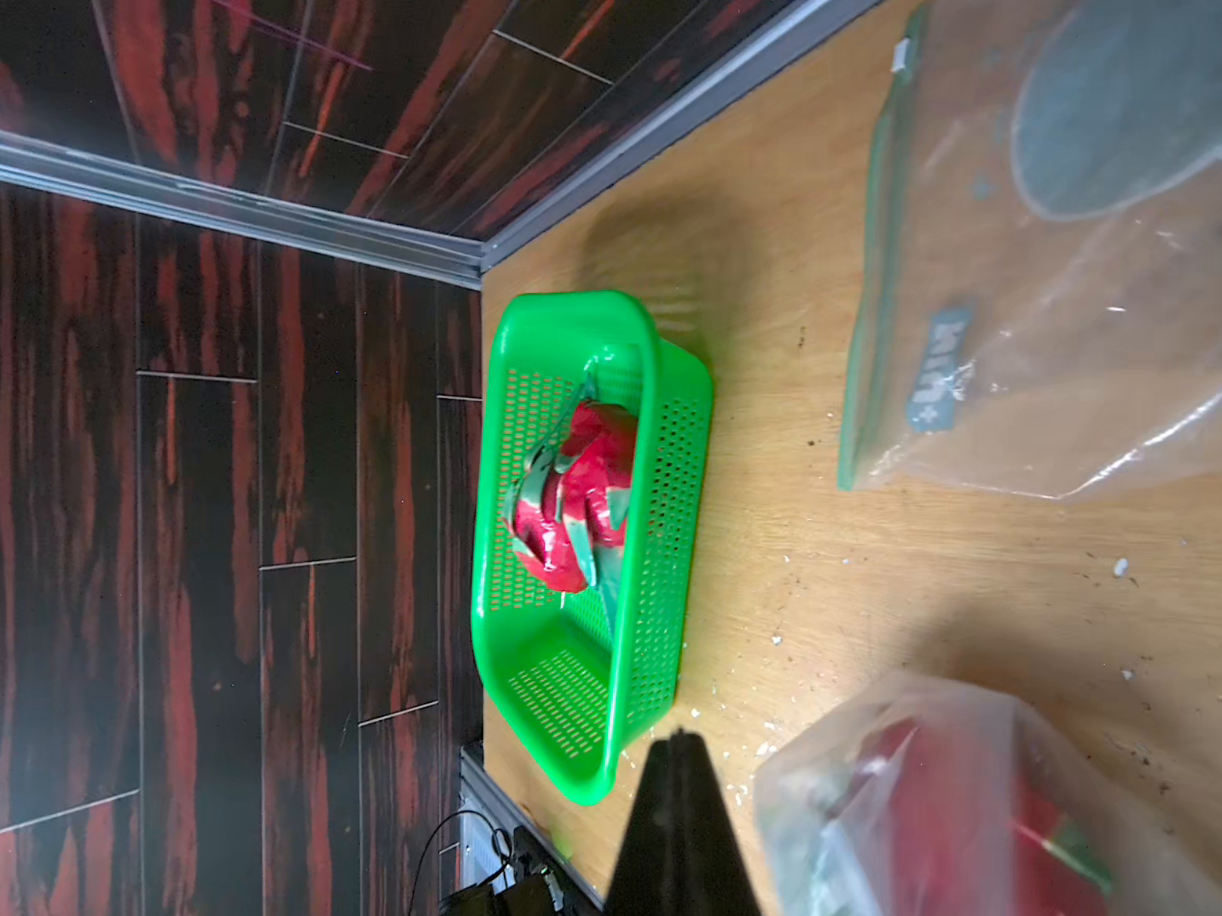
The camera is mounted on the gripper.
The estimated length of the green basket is 14.5 inches.
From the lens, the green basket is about 21.1 inches away.
